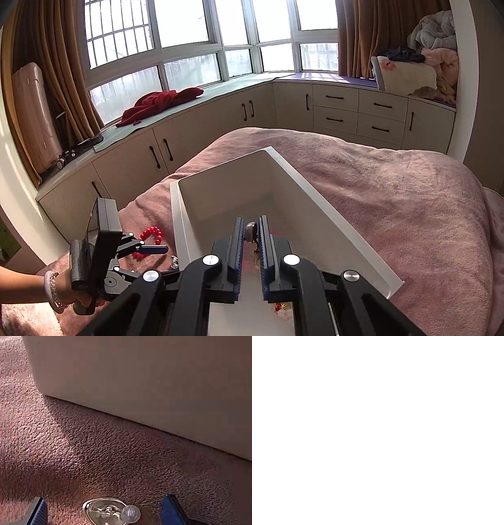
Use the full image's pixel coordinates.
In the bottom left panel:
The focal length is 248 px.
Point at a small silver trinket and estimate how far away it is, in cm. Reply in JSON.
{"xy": [108, 515], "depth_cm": 12.4}
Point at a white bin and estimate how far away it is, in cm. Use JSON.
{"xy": [179, 354], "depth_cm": 9.9}
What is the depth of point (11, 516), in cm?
12.5
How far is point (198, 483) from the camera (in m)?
0.134
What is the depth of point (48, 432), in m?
0.150
